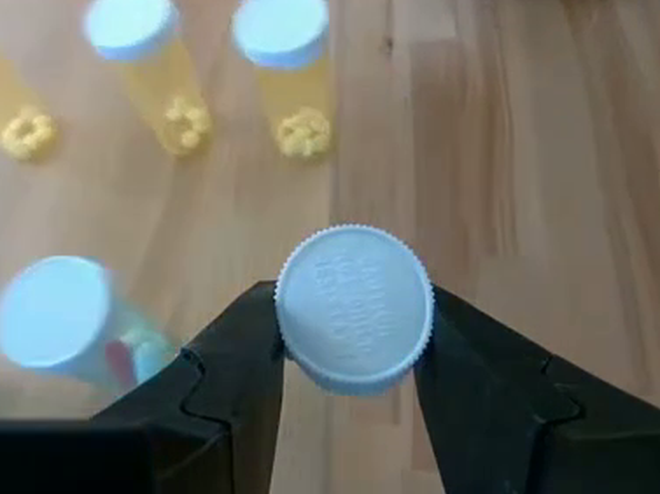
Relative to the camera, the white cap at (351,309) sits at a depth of 9 cm.
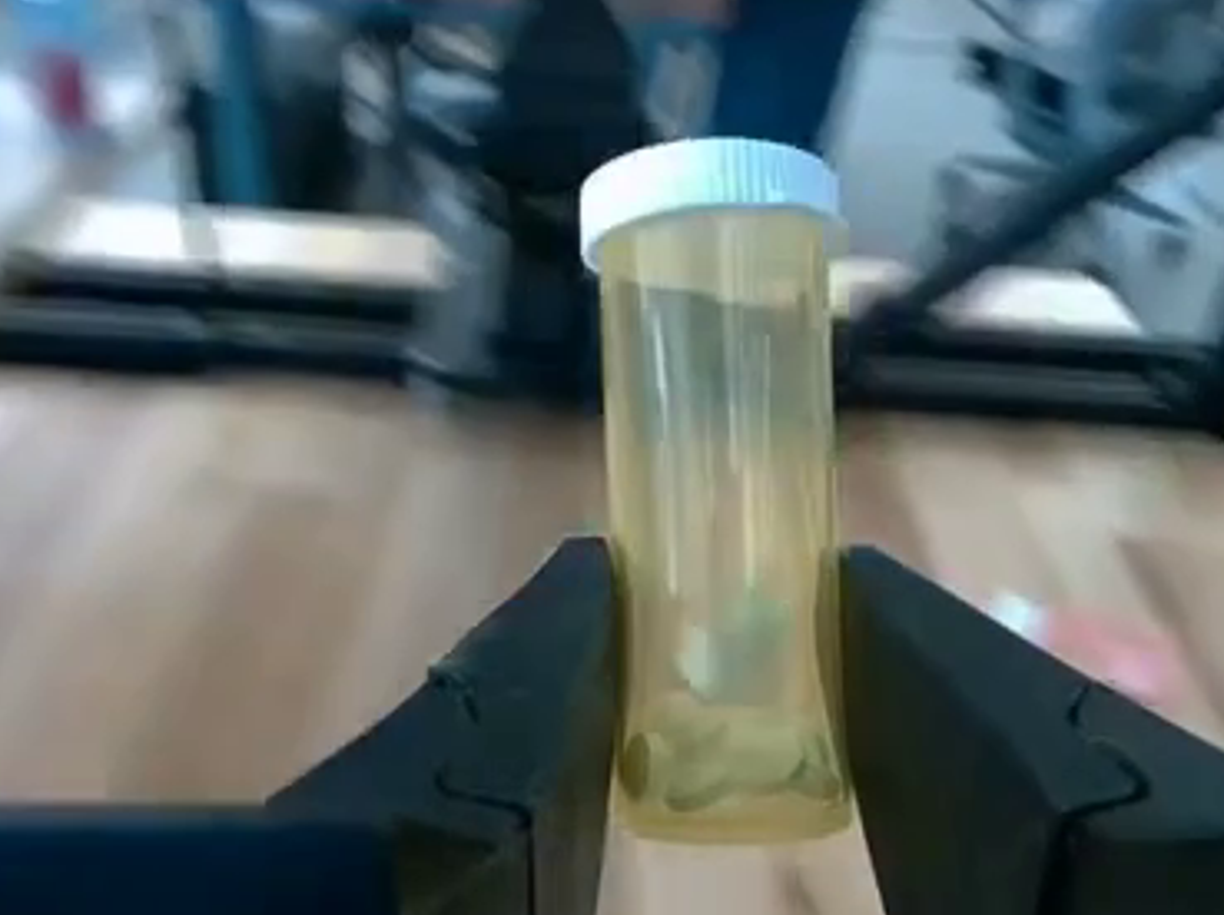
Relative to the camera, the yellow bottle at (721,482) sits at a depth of 10 cm.
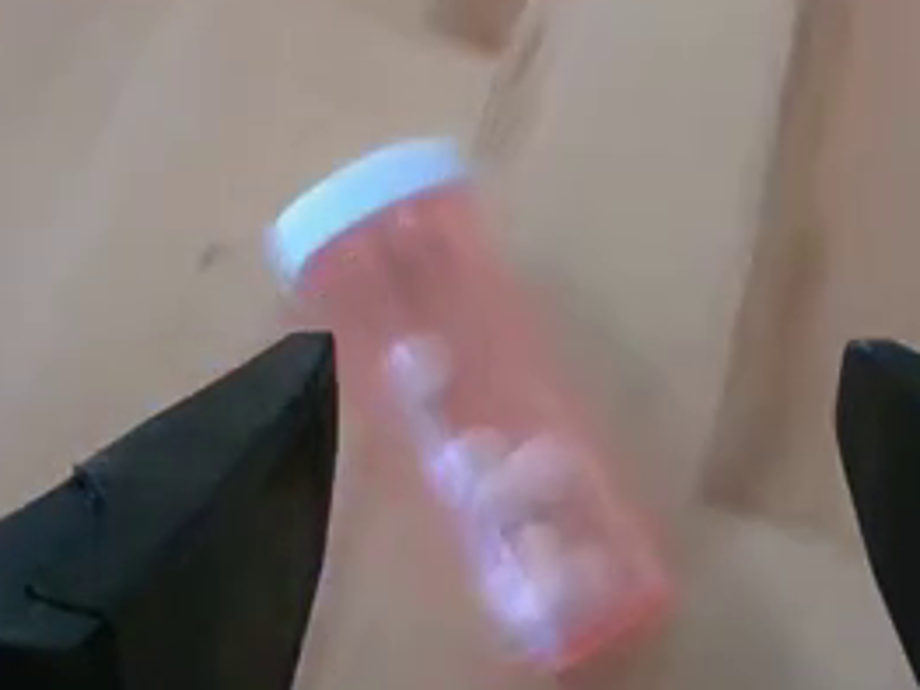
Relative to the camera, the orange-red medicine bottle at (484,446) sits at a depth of 15 cm.
